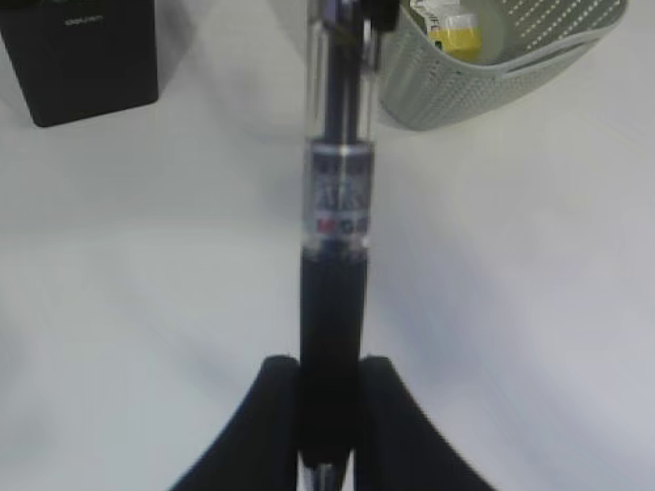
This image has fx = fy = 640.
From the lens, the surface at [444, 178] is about 16.9 in away.
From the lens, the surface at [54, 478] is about 12.5 in away.
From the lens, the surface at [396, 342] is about 15.0 in away.
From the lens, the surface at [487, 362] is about 15.3 in away.
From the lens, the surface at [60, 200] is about 14.5 in away.
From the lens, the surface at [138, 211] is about 14.8 in away.
